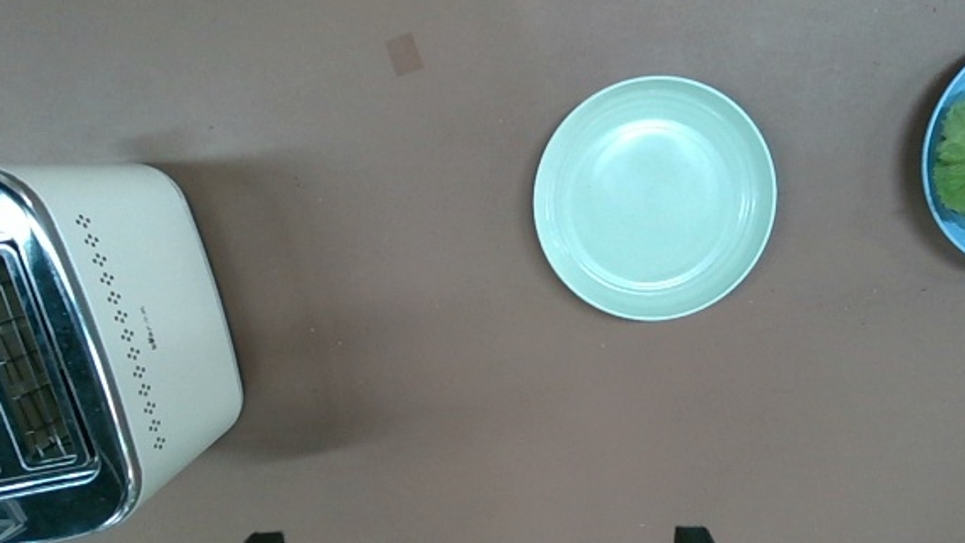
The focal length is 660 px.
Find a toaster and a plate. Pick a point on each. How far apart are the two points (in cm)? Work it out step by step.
Toaster: pixel (109, 378), depth ≈ 41.5 cm
Plate: pixel (658, 175), depth ≈ 54.7 cm
Difference in the image plane ≈ 40.7 cm
Depth difference = 54.7 - 41.5 = 13.2 cm
Total distance = √(difference in the image plane² + depth difference²) = √(40.7² + 13.2²) = 42.8 cm
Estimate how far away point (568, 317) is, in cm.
58.0
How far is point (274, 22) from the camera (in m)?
0.534
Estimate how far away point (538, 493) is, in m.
0.615
